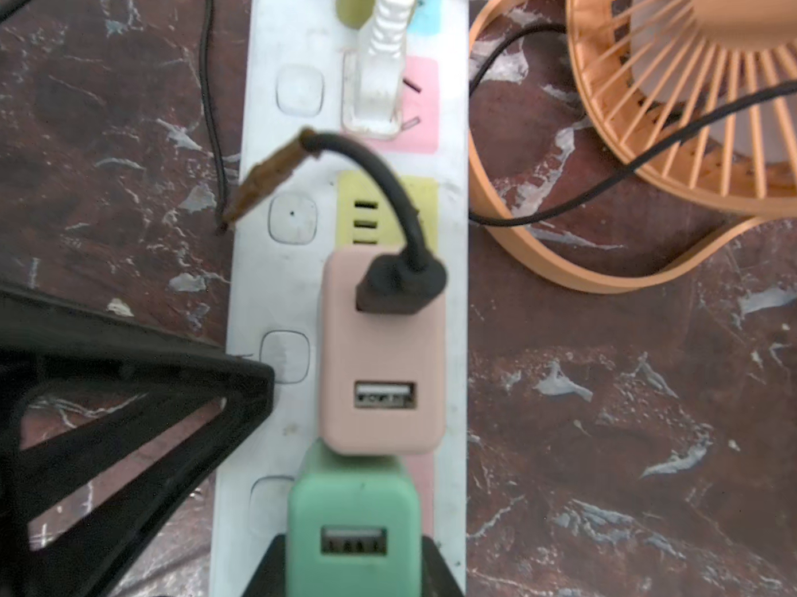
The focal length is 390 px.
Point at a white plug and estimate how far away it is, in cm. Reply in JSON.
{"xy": [377, 61], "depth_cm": 11.6}
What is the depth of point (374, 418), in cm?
7.6
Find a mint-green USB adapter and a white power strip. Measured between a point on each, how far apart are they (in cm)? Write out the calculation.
Mint-green USB adapter: at (354, 506), depth ~ 7.2 cm
White power strip: at (300, 40), depth ~ 13.4 cm
Offset in the image plane ~ 12.6 cm
Depth offset = 13.4 - 7.2 = 6.2 cm
Total distance = sqrt(offset in the image plane**2 + depth offset**2) = sqrt(12.6**2 + 6.2**2) = 14.0 cm
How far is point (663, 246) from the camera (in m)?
0.18
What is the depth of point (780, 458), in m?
0.17
